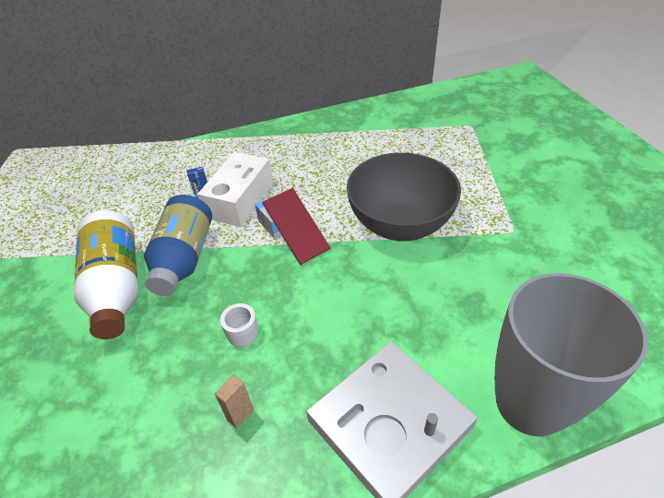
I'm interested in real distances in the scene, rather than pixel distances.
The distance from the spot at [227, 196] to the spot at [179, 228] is 7.6 centimeters.
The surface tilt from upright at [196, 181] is 0°.
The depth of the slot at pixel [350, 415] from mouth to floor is 1.0 centimeters.
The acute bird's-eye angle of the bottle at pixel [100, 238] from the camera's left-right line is 72°.
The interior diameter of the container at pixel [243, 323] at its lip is 2.5 centimeters.
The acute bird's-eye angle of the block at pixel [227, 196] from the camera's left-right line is 69°.
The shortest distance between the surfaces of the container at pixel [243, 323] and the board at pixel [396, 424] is 9.7 centimeters.
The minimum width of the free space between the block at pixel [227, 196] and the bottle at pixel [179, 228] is 1.2 centimeters.
